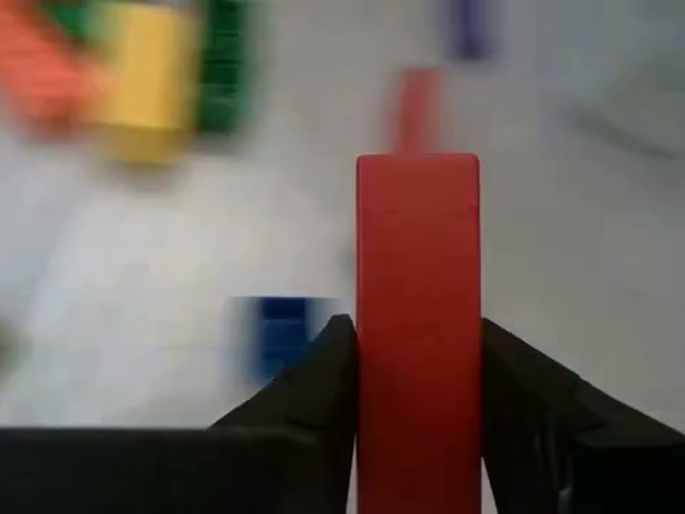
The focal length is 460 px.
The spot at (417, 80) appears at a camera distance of 29.4 cm.
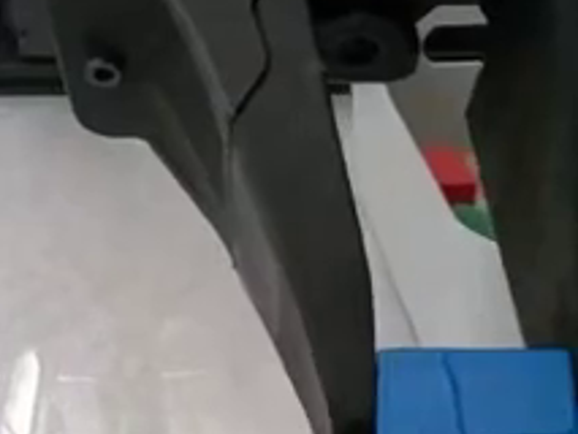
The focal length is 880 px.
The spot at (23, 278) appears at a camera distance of 37.3 cm.
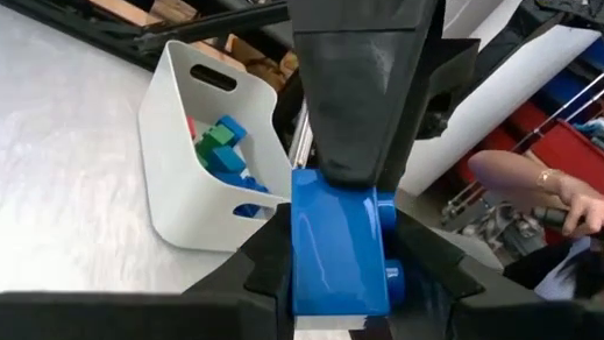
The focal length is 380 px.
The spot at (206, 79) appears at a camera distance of 41.1 cm.
